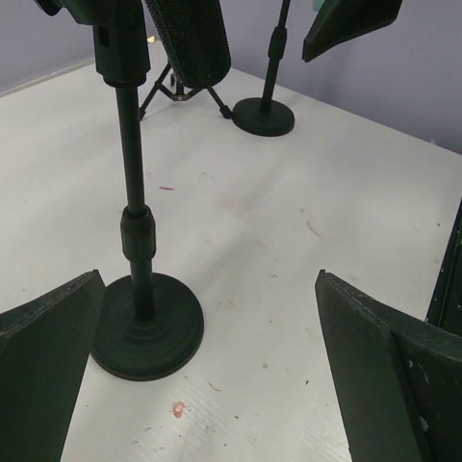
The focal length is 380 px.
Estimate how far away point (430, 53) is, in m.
0.638
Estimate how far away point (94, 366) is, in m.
0.327
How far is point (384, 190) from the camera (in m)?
0.554
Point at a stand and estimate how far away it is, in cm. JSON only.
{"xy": [264, 115], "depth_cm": 63.9}
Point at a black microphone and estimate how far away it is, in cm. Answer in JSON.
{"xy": [189, 24], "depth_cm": 20.3}
